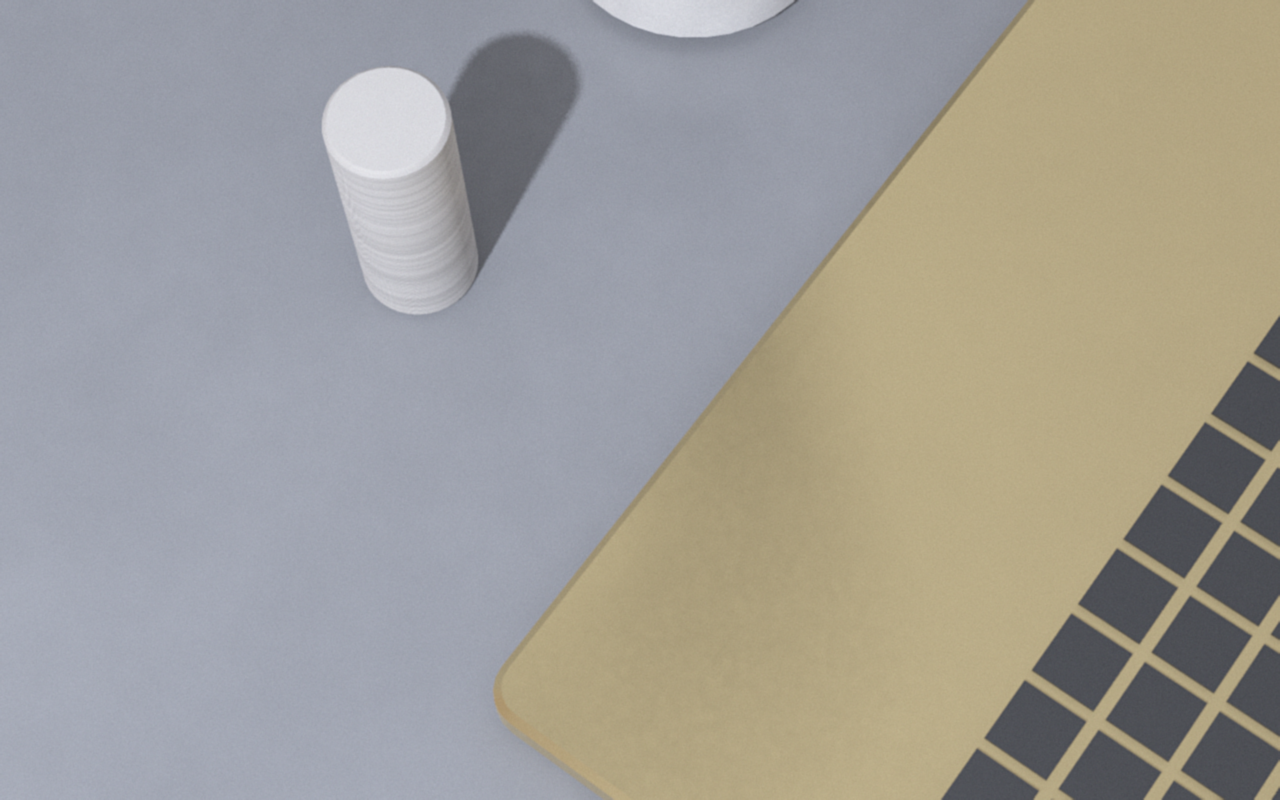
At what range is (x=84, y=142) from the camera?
0.587m

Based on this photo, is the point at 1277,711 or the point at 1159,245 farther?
the point at 1159,245

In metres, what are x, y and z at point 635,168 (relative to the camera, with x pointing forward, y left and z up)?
(0.580, 0.001, 0.058)

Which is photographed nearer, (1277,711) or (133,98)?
(1277,711)

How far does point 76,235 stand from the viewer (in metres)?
0.576

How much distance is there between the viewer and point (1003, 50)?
57.7 cm

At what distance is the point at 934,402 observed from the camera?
540mm

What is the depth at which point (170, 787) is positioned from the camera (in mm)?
520

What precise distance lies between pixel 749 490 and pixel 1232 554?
0.109 meters

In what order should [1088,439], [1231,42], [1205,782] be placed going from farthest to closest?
[1231,42]
[1088,439]
[1205,782]

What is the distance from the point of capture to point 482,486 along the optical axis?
0.547 meters

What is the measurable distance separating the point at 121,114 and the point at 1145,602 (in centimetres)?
28.0

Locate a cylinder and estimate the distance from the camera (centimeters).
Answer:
[402, 187], 50.7 centimeters

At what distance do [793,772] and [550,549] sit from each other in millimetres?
79

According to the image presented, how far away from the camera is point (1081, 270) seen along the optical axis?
0.552 metres

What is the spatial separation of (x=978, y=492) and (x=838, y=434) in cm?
3.5

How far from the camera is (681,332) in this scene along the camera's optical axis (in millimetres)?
562

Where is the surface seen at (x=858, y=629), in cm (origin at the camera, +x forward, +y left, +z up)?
(51.8, -4.9, -5.1)
